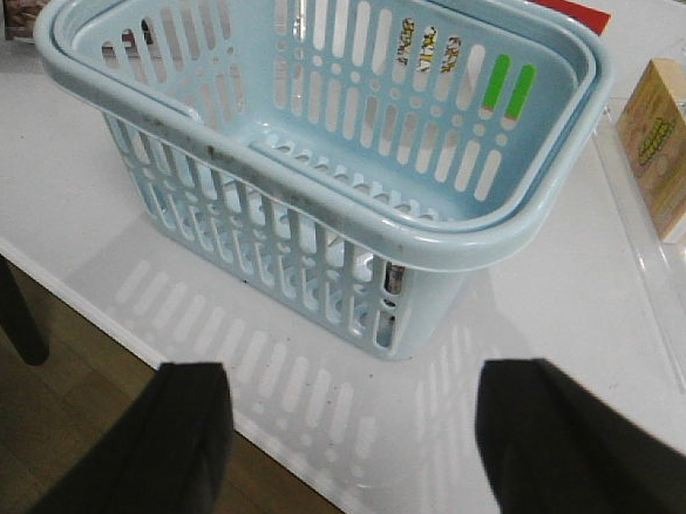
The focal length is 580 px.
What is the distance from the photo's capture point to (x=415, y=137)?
19.07 inches

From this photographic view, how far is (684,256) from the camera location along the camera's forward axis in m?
0.507

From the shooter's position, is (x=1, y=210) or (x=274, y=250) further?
(x=1, y=210)

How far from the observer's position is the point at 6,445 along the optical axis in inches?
43.30

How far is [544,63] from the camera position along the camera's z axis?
38.5cm

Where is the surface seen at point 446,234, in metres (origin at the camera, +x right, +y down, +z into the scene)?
(0.046, -0.010, 0.258)

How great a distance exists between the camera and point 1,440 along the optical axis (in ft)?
3.622

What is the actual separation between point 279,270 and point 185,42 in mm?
191

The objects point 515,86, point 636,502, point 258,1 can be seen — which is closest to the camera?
point 636,502

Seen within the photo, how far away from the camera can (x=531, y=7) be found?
381mm

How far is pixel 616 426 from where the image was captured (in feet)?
0.278

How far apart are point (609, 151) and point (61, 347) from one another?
3.662 feet

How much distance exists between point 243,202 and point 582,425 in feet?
0.947

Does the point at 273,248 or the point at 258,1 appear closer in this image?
the point at 273,248

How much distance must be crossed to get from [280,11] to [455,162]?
0.648 feet

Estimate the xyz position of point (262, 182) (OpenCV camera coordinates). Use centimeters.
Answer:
(-4.0, -3.7, 28.4)

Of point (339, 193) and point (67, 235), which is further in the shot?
point (67, 235)

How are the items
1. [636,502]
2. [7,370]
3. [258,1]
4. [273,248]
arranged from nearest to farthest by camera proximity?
[636,502]
[273,248]
[258,1]
[7,370]

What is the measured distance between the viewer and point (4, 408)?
1143mm

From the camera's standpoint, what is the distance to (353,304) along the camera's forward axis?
0.378 metres

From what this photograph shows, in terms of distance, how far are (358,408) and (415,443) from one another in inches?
1.75

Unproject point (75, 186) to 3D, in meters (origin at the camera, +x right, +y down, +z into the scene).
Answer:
(-0.235, -0.062, 0.508)

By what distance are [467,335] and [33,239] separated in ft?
1.164
